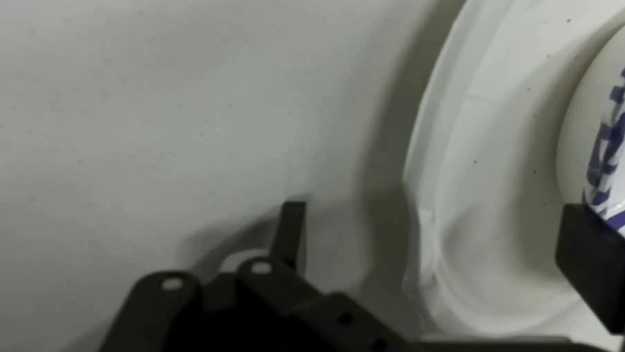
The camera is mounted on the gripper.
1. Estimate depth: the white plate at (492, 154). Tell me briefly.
Looks like 18.6cm.
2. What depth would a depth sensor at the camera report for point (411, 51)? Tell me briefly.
Roughly 15.3cm.
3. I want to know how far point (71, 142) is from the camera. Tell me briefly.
The camera is 11.8cm from point (71, 142).
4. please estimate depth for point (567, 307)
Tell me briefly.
It's 24.4cm away.
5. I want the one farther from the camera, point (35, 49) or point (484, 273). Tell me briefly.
I'd go with point (484, 273).
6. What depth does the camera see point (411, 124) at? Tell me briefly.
16.6cm from the camera.
